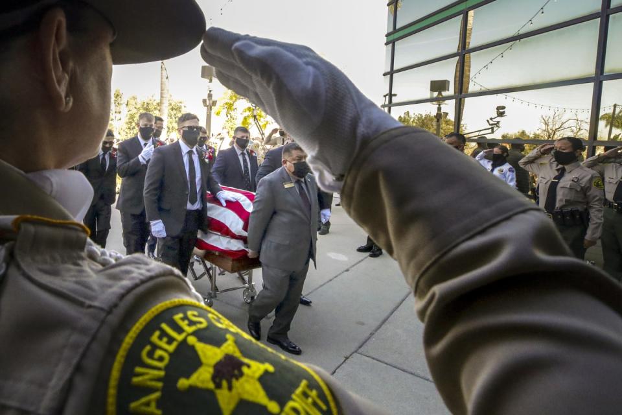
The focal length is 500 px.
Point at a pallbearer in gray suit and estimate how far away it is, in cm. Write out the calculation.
Location: (283, 244)
Edge pixels: (273, 343), (293, 142)
Size in pixels = √((293 - 273)² + (343 - 142)²) = 202 px
Actual size ≈ 159.8 cm
Depth = focal length × actual size / size in pixels = 500 × 159.8 / 202 = 395.5 cm
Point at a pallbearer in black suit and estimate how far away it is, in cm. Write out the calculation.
Location: (180, 194)
Edge pixels: (173, 266), (186, 113)
Size in pixels = √((186 - 173)² + (266 - 113)²) = 154 px
Actual size ≈ 134.8 cm
Depth = focal length × actual size / size in pixels = 500 × 134.8 / 154 = 437.7 cm
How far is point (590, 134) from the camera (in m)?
5.99
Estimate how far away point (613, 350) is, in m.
1.28
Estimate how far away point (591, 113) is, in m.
6.01
